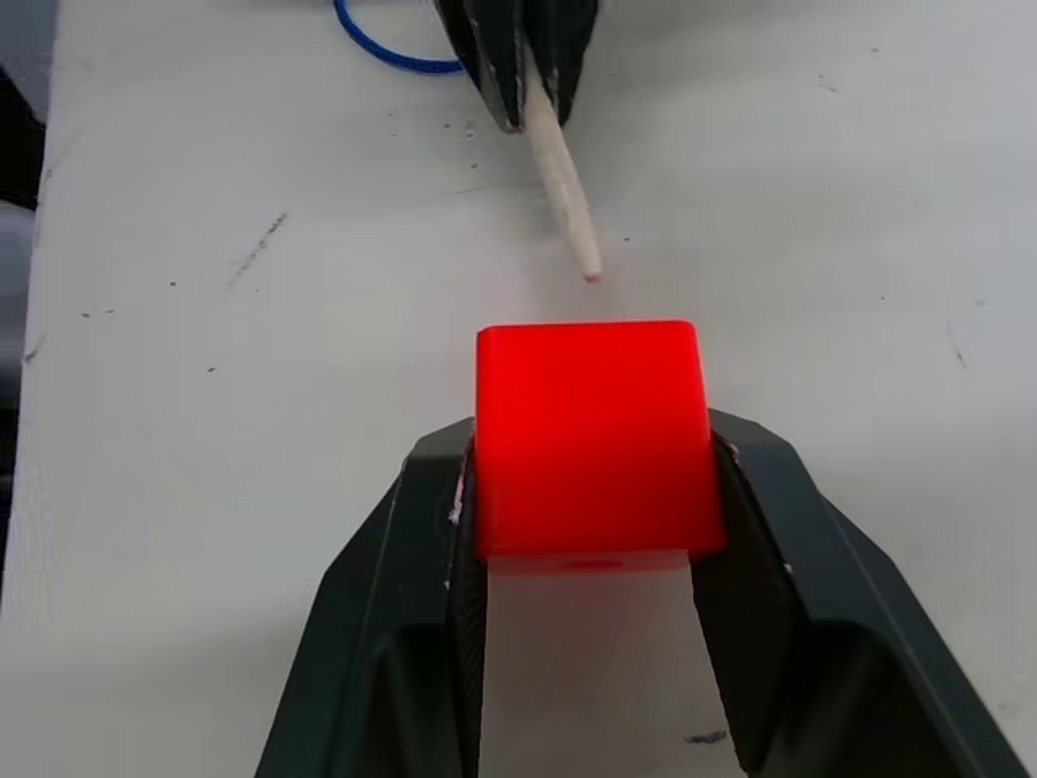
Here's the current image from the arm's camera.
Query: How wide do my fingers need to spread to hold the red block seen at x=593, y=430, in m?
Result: approx. 0.028 m
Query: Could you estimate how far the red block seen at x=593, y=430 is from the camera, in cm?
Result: approx. 7.6 cm
